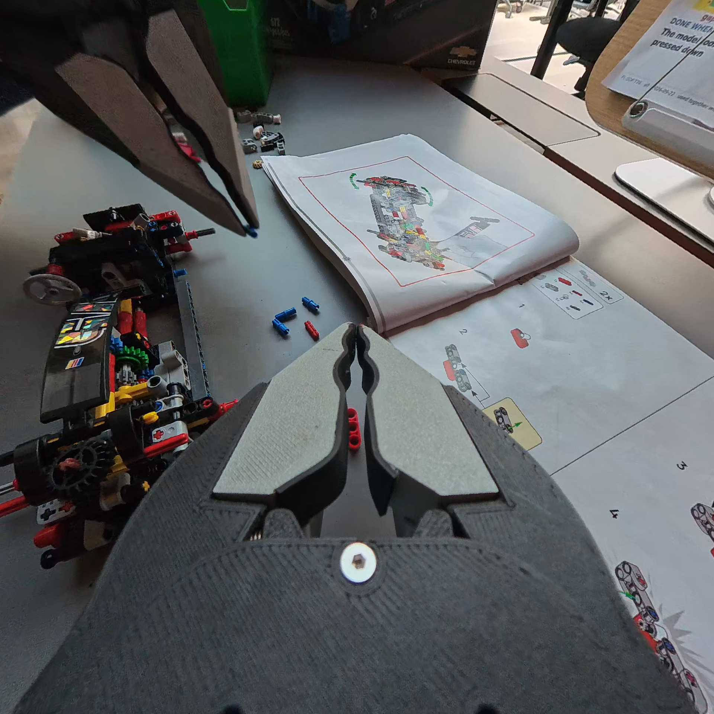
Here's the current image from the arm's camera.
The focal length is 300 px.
Question: depth of the spot at x=495, y=137
Report lengths in cm.
Answer: About 38.5 centimeters

Question: depth of the spot at x=73, y=296
Report lengths in cm.
Answer: About 18.3 centimeters

Question: depth of the spot at x=489, y=388
Report lengths in cm.
Answer: About 19.0 centimeters

Question: depth of the spot at x=230, y=193
Report lengths in cm.
Answer: About 18.8 centimeters

